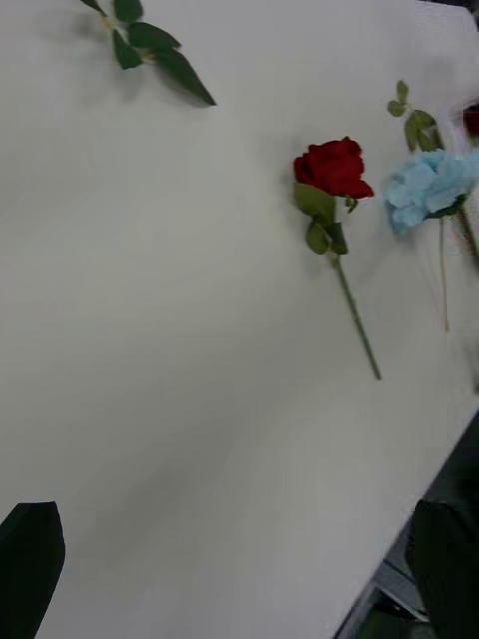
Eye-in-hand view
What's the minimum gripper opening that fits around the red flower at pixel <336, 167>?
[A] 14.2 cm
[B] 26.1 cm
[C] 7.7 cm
C
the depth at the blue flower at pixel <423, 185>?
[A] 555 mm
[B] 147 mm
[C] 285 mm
A
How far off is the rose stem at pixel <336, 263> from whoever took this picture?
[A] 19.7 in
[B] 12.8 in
A
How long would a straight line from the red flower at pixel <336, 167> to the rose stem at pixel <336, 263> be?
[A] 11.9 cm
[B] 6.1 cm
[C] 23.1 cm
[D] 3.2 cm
A
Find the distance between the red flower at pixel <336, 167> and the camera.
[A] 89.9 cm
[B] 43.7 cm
B
